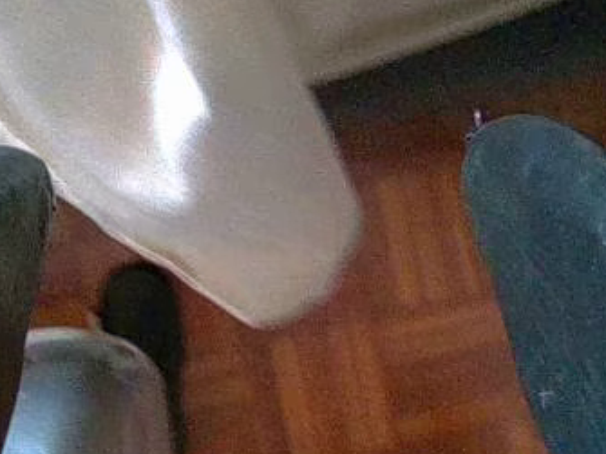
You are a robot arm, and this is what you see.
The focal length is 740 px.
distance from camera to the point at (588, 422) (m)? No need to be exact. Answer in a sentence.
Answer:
The distance from the camera to the point at (588, 422) is 0.07 m.
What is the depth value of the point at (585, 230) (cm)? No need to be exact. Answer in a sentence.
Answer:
The point at (585, 230) sits 7 cm from the camera.
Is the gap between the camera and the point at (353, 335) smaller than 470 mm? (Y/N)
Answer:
N
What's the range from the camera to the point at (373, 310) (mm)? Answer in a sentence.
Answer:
The range from the camera to the point at (373, 310) is 679 mm.
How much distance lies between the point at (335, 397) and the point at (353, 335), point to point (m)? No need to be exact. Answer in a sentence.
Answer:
A string stretched from the point at (335, 397) to the point at (353, 335) would measure 0.06 m.
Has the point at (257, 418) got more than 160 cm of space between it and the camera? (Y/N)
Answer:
N
